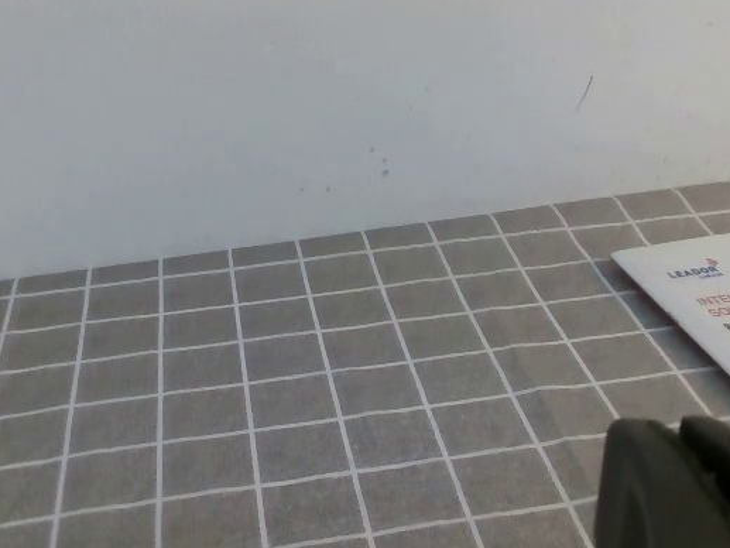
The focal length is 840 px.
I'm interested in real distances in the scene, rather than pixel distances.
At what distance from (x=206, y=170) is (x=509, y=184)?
22.5cm

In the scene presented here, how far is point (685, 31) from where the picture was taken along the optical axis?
1.946 ft

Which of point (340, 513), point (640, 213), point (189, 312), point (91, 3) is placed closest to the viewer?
point (340, 513)

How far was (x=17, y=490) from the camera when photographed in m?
0.432

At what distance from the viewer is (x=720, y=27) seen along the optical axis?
0.598m

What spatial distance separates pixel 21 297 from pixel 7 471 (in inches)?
6.46

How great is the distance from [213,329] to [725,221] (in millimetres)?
379

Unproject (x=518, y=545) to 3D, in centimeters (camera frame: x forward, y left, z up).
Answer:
(39.7, -7.1, -12.5)

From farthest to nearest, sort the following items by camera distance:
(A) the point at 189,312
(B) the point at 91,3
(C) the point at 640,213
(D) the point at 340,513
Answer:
1. (C) the point at 640,213
2. (A) the point at 189,312
3. (B) the point at 91,3
4. (D) the point at 340,513

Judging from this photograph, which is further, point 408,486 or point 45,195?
point 45,195

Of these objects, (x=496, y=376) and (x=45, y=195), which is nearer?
(x=496, y=376)

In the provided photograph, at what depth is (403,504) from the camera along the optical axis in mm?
418

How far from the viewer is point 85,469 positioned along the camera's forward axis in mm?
443

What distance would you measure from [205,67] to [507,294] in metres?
0.245

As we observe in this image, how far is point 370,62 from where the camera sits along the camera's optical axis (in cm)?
55.4

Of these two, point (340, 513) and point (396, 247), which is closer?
point (340, 513)

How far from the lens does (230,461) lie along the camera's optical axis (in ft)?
1.461

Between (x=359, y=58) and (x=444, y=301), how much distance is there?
0.169 meters

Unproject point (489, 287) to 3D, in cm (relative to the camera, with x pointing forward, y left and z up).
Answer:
(57.0, -8.3, -0.9)

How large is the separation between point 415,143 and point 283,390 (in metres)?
0.211

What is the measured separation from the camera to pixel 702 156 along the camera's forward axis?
2.165 feet

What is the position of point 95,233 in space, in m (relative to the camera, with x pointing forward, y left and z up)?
(0.587, 0.188, 0.028)

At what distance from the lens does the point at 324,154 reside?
1.931 ft
